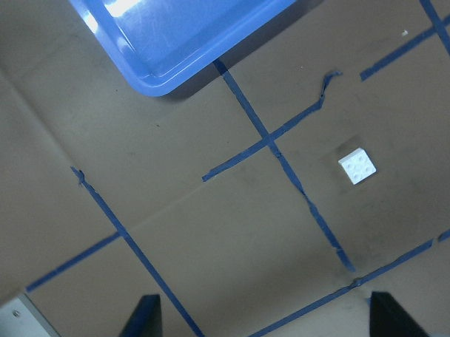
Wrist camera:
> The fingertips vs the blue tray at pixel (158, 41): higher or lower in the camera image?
lower
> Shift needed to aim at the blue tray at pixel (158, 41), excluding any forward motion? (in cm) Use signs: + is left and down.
(11.2, -20.2)
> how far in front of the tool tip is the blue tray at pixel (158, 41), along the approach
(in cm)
28.4
